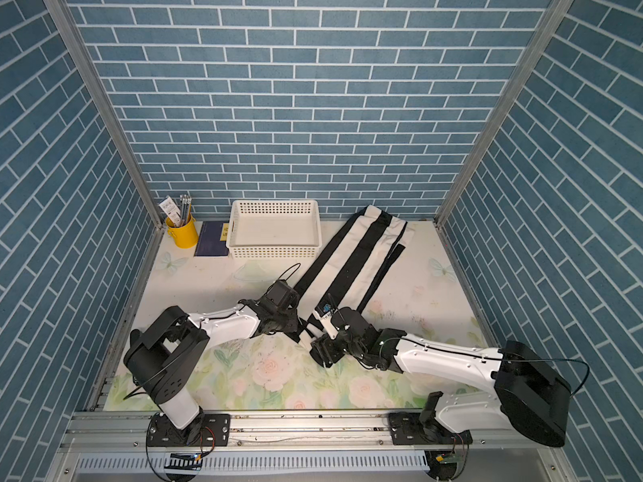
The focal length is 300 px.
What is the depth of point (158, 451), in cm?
73.0
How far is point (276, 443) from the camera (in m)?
0.74
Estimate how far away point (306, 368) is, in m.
0.85
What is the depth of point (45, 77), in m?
0.69
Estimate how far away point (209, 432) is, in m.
0.74
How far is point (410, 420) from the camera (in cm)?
76.0
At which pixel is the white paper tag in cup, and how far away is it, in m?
(168, 204), 1.053 m
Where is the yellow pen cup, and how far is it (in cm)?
(186, 235), 108.4 cm
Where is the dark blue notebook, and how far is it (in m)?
(210, 243), 1.132 m
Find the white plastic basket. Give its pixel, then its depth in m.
(256, 228), 1.203 m
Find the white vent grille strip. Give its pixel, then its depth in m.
(373, 457), 0.717 m
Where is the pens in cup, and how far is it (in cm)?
(185, 200), 104.4 cm
